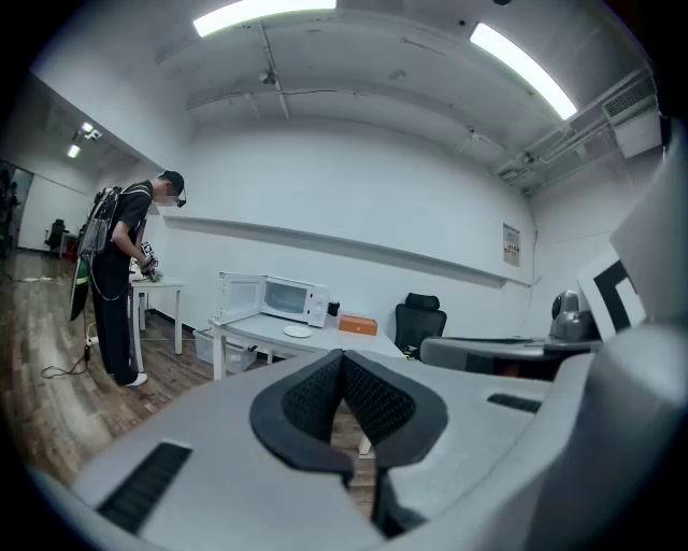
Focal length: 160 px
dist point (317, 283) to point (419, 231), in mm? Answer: 1256 mm
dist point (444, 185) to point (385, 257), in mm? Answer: 1239 mm
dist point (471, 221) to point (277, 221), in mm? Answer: 2334 mm
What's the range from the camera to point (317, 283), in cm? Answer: 172.8 cm
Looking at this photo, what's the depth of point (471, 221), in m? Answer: 1.718 m
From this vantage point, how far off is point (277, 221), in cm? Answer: 159.3 cm
